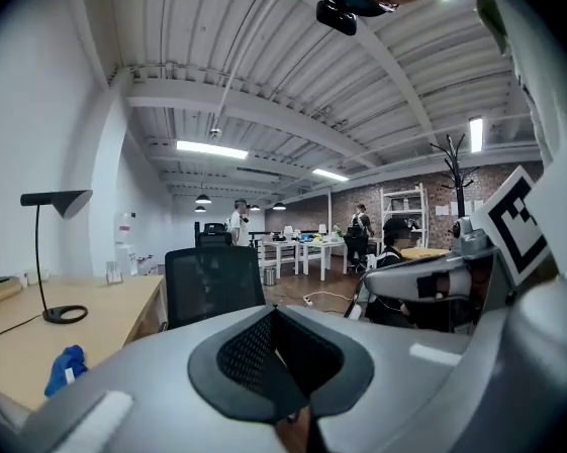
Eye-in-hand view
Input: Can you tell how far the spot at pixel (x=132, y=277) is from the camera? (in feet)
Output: 2.3 ft.
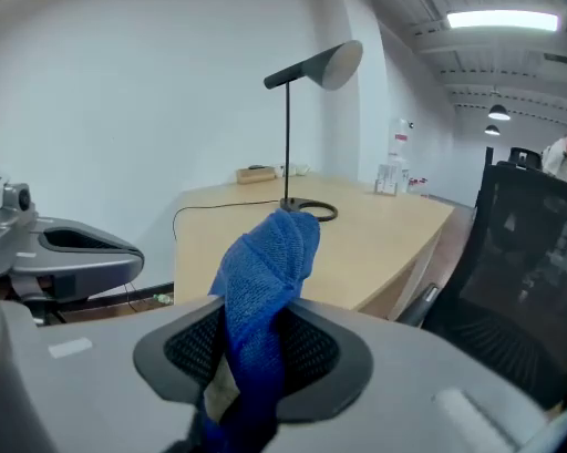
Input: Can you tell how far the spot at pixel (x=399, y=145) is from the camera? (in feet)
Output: 5.4 ft.
